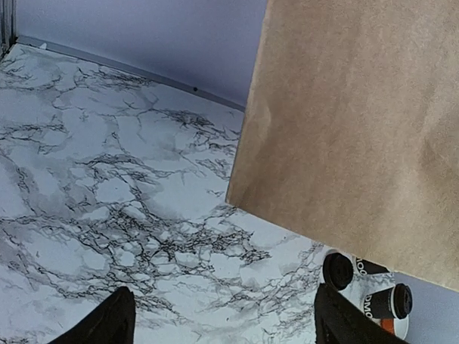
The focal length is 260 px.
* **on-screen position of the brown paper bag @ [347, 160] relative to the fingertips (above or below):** above
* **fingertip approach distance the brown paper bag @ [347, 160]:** 8 centimetres
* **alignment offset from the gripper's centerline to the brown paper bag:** 8 centimetres right, 3 centimetres up
